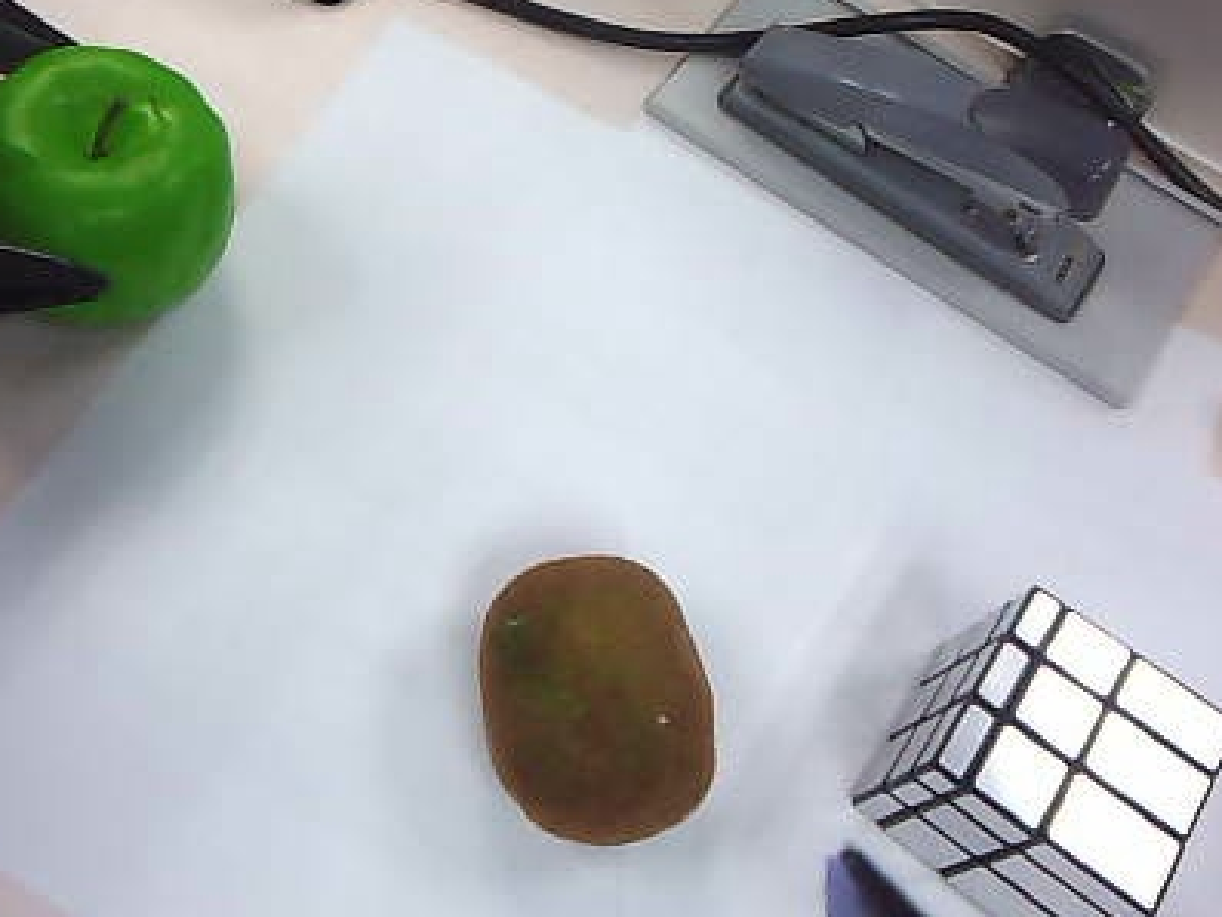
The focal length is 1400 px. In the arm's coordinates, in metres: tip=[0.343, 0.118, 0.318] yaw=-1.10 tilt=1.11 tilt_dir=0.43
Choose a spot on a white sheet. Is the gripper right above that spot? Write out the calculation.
White sheet: at (426, 392)
Spot straight below the gripper: below the picture
Error right in the picture ≈ 0.033 m
Error up in the picture ≈ 0.192 m
Picture right, in the arm's axes = (cos(yaw), sin(yaw)) = (cos(-1.10), sin(-1.10)) = (0.454, -0.891)
Picture up, in the arm's axes = (-sin(yaw), cos(yaw)) = (0.891, 0.454)
Move = error right * picture right + error up * picture up = 0.033 * (0.454, -0.891) + 0.192 * (0.891, 0.454) = (0.186, 0.058) m
Goal = tip + move = (0.343, 0.118) + (0.186, 0.058) = (0.529, 0.176) m
Distance to move = sqrt(0.186^2 + 0.058^2) = 0.195 m
Lined up (within 0.02 m)? 0.195 >= 0.02, so no
